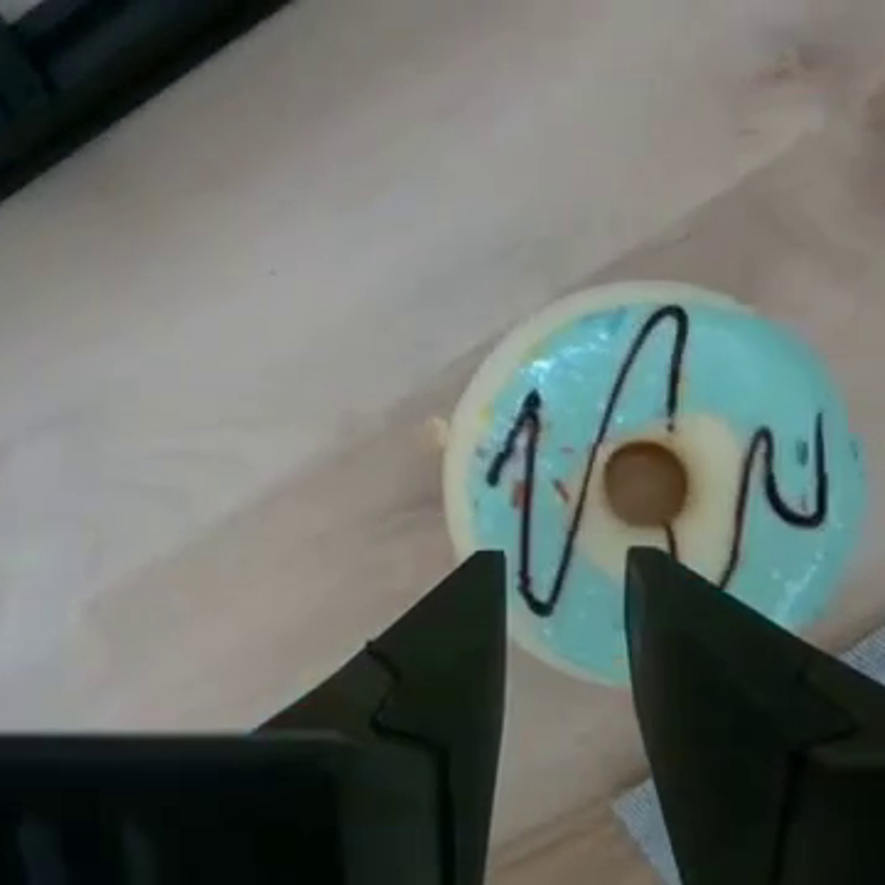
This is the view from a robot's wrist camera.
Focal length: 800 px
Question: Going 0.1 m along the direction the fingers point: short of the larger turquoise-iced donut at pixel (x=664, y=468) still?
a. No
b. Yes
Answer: a

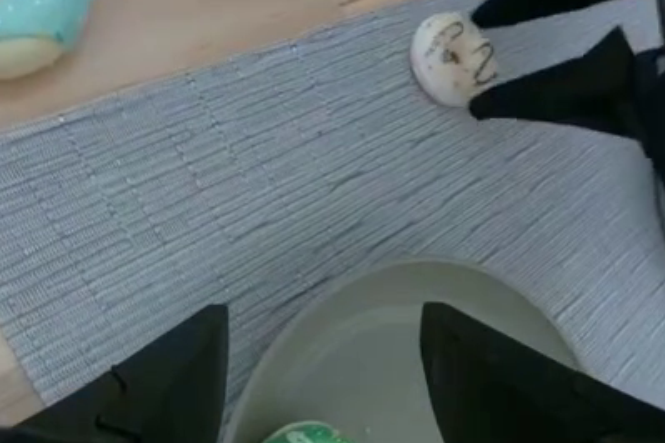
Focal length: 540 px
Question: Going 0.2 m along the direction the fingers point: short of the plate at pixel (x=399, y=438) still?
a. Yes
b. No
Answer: b

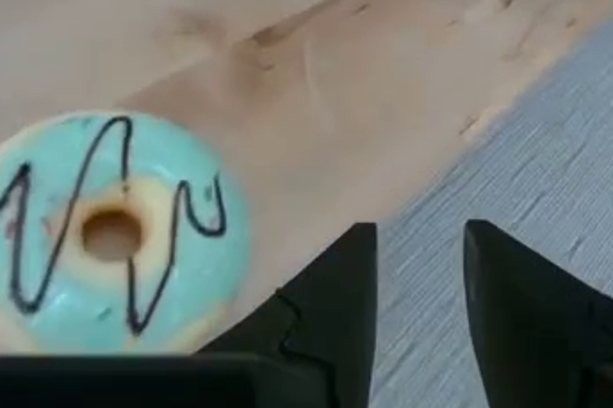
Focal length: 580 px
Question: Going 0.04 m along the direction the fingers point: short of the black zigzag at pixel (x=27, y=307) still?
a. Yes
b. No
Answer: b

